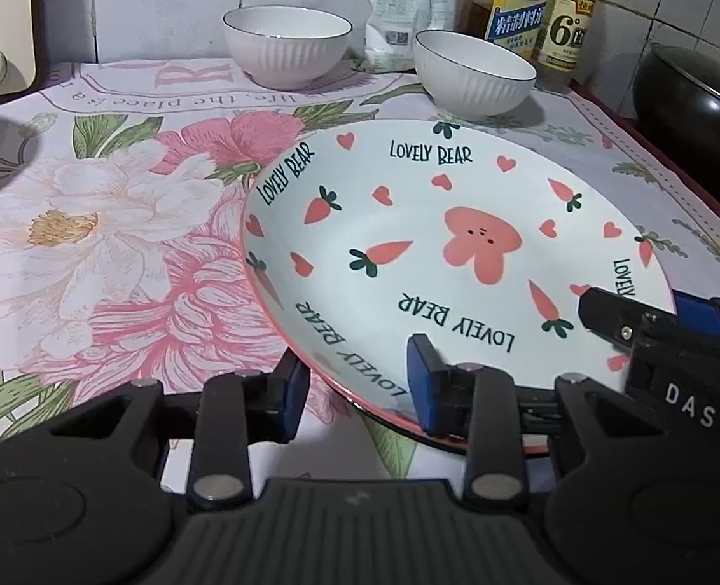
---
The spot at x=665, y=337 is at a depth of 14 cm.
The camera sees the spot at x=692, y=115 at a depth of 43 cm.
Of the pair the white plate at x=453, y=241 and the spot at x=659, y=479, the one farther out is the white plate at x=453, y=241.
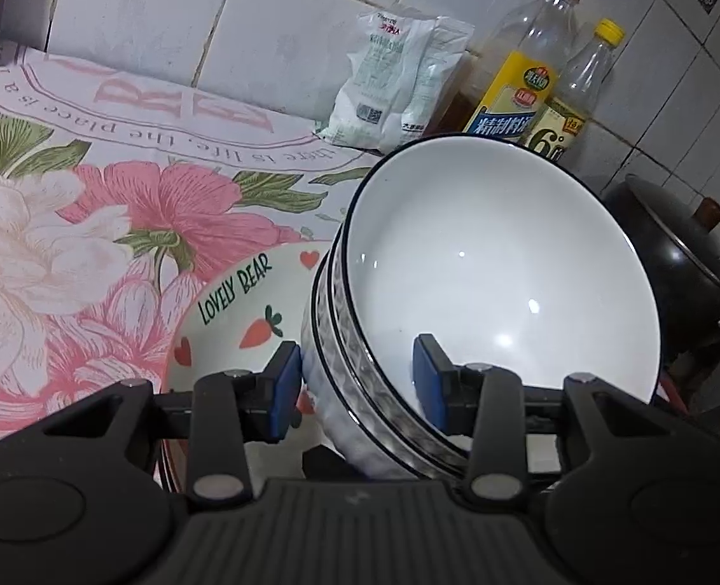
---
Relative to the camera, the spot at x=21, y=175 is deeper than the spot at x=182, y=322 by 6 cm.
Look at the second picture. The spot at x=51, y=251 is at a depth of 21 cm.
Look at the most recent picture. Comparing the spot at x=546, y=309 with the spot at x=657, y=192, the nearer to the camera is the spot at x=546, y=309.
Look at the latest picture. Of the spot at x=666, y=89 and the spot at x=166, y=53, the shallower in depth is the spot at x=166, y=53.
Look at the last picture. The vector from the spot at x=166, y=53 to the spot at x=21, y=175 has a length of 20 cm.
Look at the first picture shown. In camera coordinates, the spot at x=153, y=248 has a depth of 24 cm.
